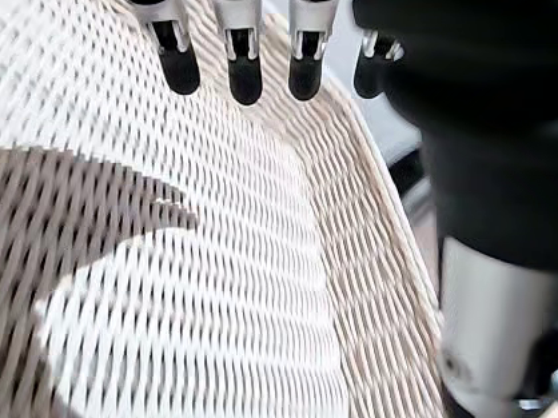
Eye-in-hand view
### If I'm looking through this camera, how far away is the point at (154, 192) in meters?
0.203 m

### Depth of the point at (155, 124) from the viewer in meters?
0.227 m

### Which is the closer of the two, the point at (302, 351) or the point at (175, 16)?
the point at (175, 16)

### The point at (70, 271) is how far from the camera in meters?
0.151 m

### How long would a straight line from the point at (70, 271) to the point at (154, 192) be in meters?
0.063 m

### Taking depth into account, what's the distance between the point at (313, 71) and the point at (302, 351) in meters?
0.157 m

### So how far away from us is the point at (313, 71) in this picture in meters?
0.159 m

